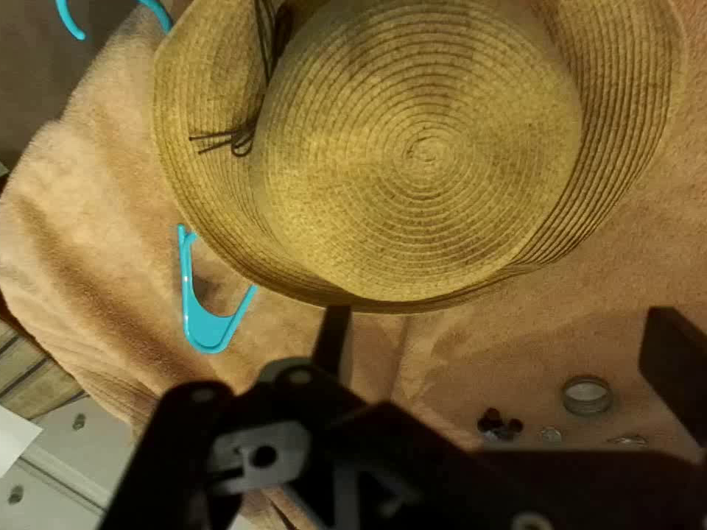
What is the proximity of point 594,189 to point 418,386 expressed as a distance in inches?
9.34

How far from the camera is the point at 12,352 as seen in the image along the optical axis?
1204 mm

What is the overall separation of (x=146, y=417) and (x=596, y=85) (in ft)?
1.743

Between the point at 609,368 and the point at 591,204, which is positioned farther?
the point at 609,368

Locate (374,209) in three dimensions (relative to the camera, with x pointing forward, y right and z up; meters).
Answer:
(0.272, 0.011, 0.028)

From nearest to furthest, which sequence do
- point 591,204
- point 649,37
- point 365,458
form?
1. point 365,458
2. point 649,37
3. point 591,204

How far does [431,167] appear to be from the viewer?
27.1 centimetres

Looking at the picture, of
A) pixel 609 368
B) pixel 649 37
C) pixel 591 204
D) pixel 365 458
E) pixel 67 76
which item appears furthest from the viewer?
pixel 67 76

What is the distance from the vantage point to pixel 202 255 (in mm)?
492

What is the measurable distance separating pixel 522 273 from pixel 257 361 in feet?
0.923

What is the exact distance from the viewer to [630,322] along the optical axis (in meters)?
0.427

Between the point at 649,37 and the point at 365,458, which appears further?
the point at 649,37

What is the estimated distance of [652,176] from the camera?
362 mm

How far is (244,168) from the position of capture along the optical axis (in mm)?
365

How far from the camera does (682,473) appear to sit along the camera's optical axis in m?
0.085

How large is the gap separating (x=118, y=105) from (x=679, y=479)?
17.61 inches

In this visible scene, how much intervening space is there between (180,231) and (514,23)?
0.994 feet

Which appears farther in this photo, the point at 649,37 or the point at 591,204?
the point at 591,204

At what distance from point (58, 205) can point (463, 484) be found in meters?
0.512

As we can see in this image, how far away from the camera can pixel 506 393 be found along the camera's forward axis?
1.635 feet

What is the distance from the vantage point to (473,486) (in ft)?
0.244

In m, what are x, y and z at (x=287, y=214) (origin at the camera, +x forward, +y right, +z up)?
(0.267, -0.032, 0.025)

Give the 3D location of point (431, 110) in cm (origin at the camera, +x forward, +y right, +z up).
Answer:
(25.6, 3.7, 7.4)
